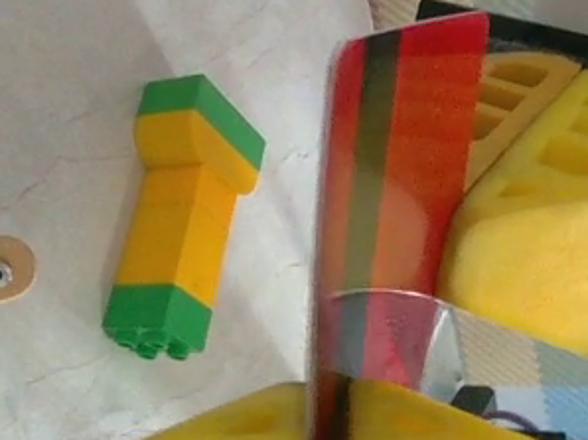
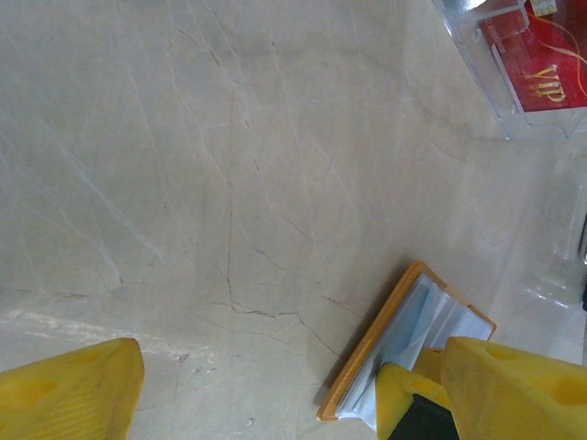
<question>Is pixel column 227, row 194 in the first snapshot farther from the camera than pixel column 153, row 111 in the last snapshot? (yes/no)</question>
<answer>yes</answer>
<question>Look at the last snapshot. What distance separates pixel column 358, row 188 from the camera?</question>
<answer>about 16.8 cm</answer>
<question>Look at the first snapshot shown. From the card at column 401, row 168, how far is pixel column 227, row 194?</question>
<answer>about 27.8 cm</answer>
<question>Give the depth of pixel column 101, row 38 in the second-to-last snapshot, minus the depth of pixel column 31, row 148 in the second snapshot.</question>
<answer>24.2 cm</answer>
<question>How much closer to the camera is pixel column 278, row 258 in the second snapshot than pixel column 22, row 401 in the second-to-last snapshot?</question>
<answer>13.8 cm</answer>
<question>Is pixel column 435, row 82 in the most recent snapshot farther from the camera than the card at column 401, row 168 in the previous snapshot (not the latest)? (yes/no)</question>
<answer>yes</answer>
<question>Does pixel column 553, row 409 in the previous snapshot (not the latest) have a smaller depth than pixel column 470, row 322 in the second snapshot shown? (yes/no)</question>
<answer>no</answer>
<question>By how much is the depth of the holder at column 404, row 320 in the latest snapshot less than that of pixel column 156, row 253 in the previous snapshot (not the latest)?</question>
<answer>12.6 cm</answer>
